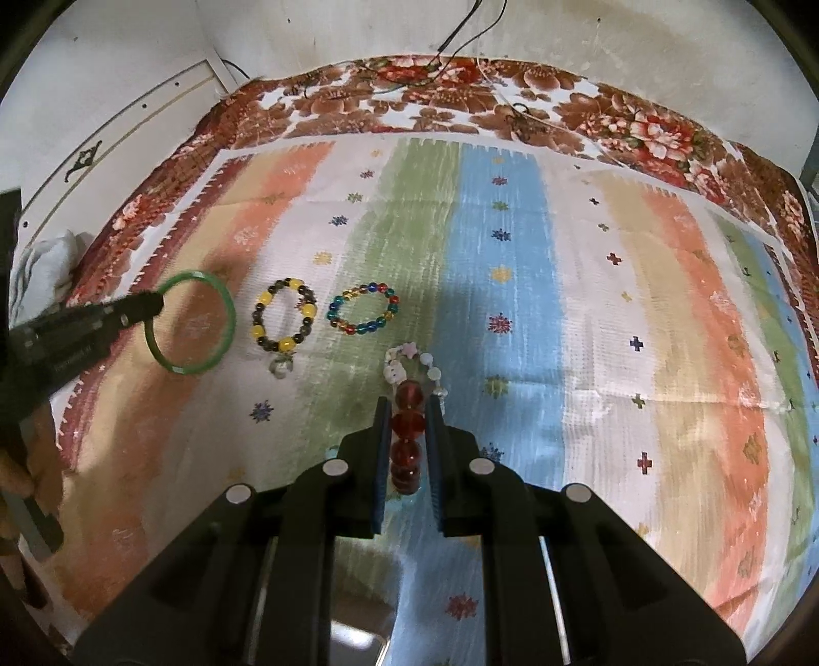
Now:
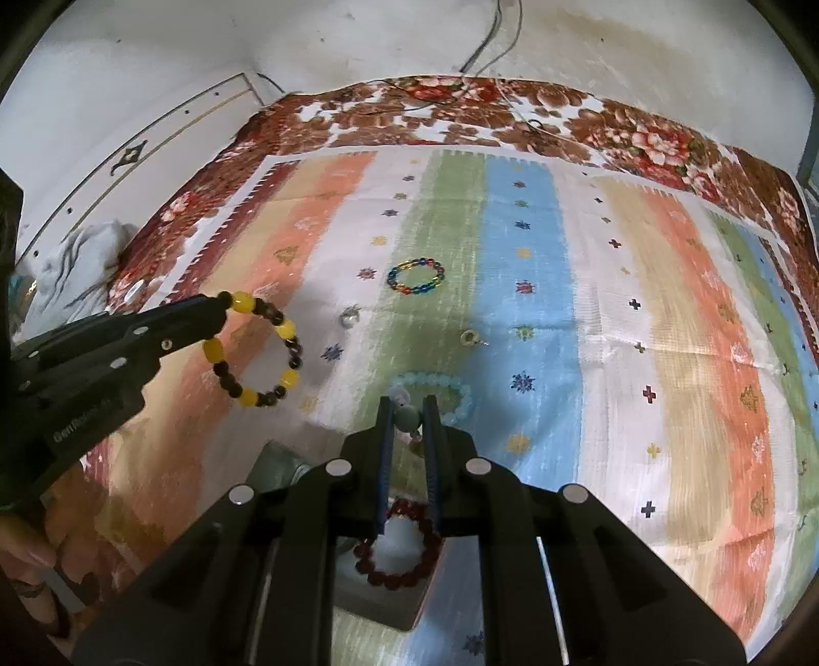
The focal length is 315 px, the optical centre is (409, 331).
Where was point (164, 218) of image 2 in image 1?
[115, 226]
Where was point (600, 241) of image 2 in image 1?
[597, 256]
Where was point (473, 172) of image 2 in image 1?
[444, 165]
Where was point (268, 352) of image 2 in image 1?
[198, 403]
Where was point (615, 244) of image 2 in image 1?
[614, 259]
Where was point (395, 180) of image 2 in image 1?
[351, 177]
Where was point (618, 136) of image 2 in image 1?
[615, 125]
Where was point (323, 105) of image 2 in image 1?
[286, 91]
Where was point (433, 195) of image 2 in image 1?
[393, 196]
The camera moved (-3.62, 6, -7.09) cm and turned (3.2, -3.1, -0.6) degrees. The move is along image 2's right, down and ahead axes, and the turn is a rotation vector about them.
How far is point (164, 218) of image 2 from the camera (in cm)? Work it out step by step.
In image 1: (115, 226)
Lens distortion: too large to triangulate
Estimated depth ≈ 56.6 cm
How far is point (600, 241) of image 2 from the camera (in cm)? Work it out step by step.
In image 1: (597, 256)
Lens distortion: too large to triangulate
Estimated depth ≈ 37.4 cm
